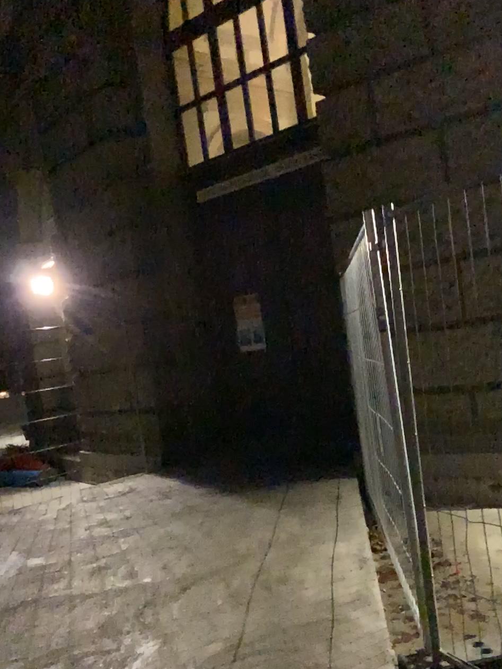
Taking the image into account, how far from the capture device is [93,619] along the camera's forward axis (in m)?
4.39

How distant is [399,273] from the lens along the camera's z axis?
11.0 ft

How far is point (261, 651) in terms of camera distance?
3.68 metres

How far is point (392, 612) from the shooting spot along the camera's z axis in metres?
3.90

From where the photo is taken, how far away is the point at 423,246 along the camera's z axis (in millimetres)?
3211

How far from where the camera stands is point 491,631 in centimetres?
351

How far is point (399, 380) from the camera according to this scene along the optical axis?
11.3 ft

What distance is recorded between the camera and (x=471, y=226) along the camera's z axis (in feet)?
9.52
